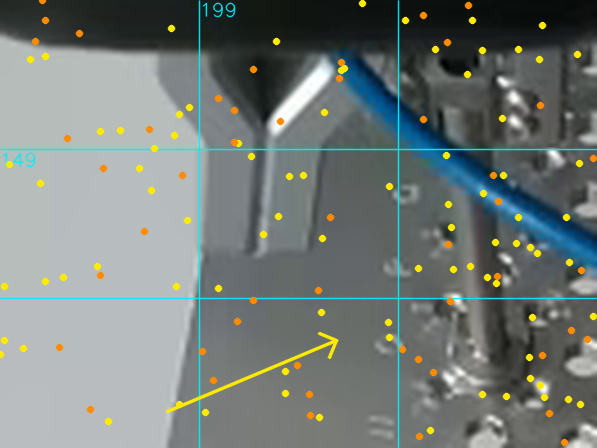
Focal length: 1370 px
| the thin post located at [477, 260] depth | 27.5 cm |
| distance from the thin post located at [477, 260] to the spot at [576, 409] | 5.7 cm |
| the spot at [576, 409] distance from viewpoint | 31.4 cm |
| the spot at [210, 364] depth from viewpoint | 33.3 cm |
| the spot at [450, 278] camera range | 33.3 cm |
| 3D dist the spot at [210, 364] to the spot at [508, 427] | 7.1 cm |
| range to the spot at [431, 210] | 34.2 cm |
